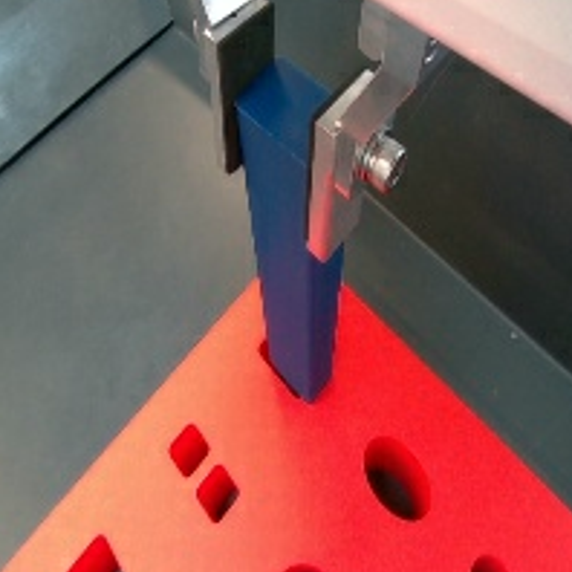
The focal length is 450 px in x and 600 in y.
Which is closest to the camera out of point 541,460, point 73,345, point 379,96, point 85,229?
point 379,96

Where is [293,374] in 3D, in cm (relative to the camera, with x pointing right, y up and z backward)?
(0.3, -3.4, -23.3)

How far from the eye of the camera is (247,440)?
24.6 cm

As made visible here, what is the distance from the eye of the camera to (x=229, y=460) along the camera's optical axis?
24.2 cm

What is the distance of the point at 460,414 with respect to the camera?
0.244 m

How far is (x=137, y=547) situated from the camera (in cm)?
22.8

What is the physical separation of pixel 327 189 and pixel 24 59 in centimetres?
42.0

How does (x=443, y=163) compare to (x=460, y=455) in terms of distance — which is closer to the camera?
(x=460, y=455)

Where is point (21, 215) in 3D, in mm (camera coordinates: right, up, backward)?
(-237, 48, -389)

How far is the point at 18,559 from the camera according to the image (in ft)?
0.753

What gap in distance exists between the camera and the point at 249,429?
0.248 meters

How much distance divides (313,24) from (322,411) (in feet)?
0.723

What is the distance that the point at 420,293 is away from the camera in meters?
0.329

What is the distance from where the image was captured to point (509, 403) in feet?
0.964

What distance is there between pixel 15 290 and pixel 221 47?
31.5cm

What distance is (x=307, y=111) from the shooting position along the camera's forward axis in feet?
0.434

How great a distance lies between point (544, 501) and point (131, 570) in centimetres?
20.5

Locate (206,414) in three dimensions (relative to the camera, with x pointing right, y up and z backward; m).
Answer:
(-0.045, -0.055, -0.253)

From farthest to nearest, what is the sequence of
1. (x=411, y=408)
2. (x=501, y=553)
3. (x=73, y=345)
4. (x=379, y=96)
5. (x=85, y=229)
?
1. (x=85, y=229)
2. (x=73, y=345)
3. (x=411, y=408)
4. (x=501, y=553)
5. (x=379, y=96)

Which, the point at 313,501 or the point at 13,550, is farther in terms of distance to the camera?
the point at 13,550

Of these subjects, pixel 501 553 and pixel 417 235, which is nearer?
pixel 501 553

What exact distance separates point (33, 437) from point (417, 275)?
0.948ft

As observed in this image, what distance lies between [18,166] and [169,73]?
0.160m
